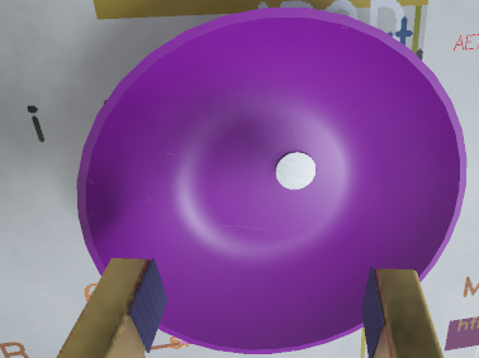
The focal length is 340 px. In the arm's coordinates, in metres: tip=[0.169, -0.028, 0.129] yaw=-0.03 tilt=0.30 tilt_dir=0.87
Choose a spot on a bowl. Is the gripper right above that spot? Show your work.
Bowl: at (224, 194)
Going straight down, the gripper lands at: (251, 195)
Offset right in the image ≈ -0.013 m
Offset up in the image ≈ 0.002 m
Image right, in the arm's axes = (cos(yaw), sin(yaw)) = (cos(-0.03), sin(-0.03)) = (1.000, -0.030)
Image up, in the arm's axes = (-sin(yaw), cos(yaw)) = (0.030, 1.000)
Move = offset right × image right + offset up × image up = -0.013 × (1.000, -0.030) + 0.002 × (0.030, 1.000) = (-0.013, 0.002) m
New position = tip + move = (0.169, -0.028) + (-0.013, 0.002) = (0.156, -0.026) m
Length of the move = √((-0.013)² + 0.002²) = 0.013 m
Lined up (within 0.02 m)? 0.013 < 0.02, so yes
